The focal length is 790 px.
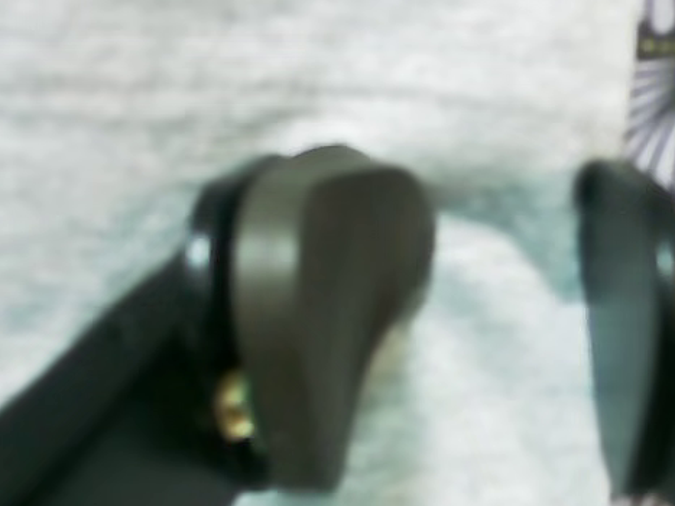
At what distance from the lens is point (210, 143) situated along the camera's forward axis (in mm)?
118

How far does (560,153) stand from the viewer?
0.361ft

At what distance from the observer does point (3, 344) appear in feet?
0.419

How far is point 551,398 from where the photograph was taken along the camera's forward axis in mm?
115

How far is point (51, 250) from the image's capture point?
0.406ft

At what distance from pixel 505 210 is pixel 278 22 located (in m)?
0.041

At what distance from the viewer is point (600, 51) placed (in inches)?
4.23

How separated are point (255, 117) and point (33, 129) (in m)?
0.031

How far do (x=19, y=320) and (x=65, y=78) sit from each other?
36mm

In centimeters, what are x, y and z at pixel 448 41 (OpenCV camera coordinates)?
(1.6, -3.0, 11.1)

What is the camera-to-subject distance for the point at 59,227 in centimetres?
12.3

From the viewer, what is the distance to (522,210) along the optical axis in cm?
11.3

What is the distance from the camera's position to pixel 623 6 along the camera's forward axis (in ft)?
0.348

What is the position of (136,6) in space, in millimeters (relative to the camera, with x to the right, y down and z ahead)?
(-27, -34, 115)

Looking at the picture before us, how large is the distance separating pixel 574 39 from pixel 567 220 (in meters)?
0.025

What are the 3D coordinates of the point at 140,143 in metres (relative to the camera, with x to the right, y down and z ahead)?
(-0.027, -0.015, 0.119)

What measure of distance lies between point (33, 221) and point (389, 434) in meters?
0.060
